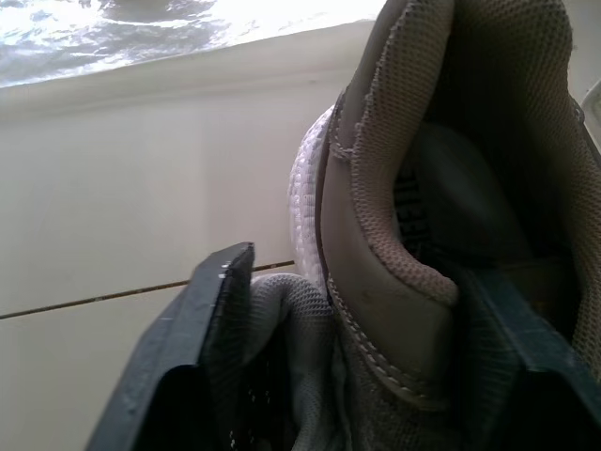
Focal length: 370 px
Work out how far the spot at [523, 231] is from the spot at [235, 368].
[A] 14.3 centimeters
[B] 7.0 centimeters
[B]
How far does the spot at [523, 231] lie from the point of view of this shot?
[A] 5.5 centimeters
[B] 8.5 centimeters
[B]
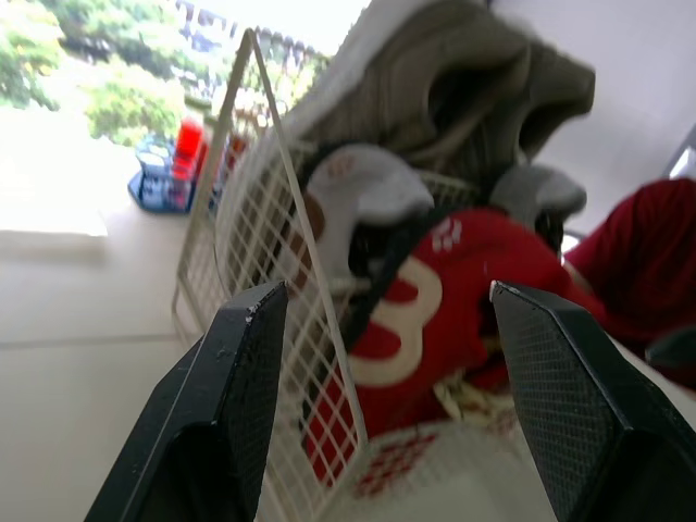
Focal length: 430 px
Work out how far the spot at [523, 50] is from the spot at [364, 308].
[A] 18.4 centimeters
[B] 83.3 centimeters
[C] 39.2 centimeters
[A]
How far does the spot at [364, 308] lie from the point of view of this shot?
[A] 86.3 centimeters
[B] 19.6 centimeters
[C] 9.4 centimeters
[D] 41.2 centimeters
[B]
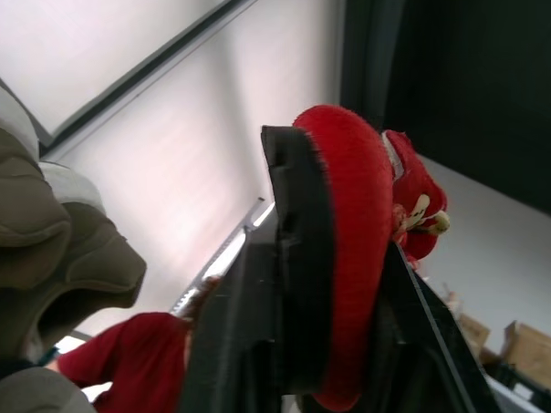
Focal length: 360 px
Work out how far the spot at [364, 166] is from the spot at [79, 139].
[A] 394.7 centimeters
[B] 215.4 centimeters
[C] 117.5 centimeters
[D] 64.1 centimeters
[C]
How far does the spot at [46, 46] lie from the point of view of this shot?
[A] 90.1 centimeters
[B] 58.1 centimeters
[A]
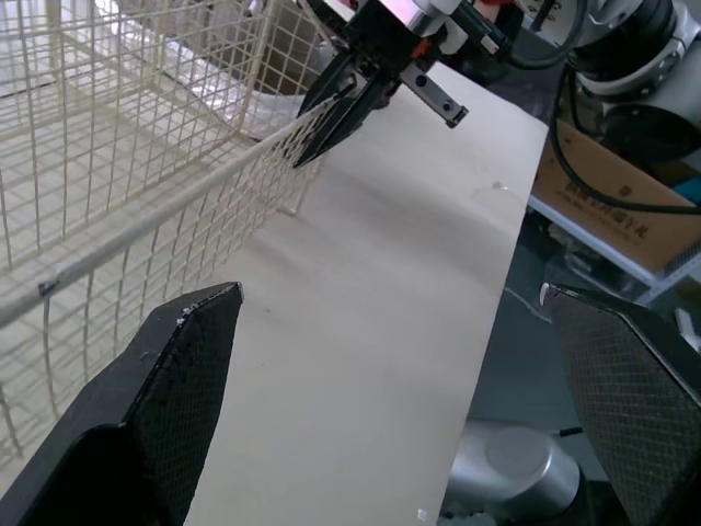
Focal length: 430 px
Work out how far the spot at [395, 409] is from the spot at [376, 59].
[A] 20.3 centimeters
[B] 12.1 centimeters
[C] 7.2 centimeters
[A]
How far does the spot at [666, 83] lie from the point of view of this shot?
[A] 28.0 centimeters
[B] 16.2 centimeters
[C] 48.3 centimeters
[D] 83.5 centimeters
[A]
